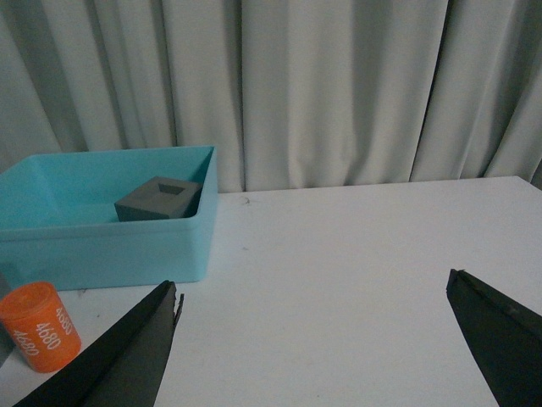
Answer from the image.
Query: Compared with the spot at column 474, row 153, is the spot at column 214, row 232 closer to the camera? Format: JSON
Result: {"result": true}
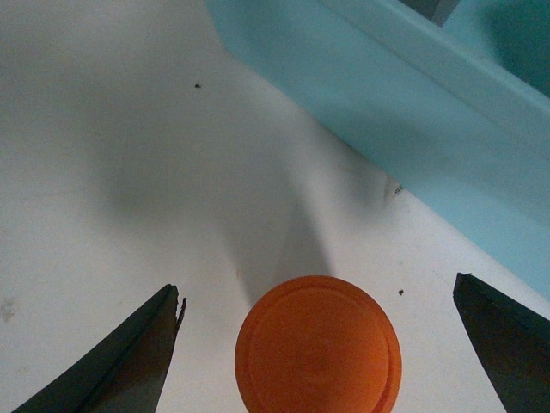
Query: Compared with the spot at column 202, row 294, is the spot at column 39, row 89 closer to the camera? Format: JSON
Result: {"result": false}
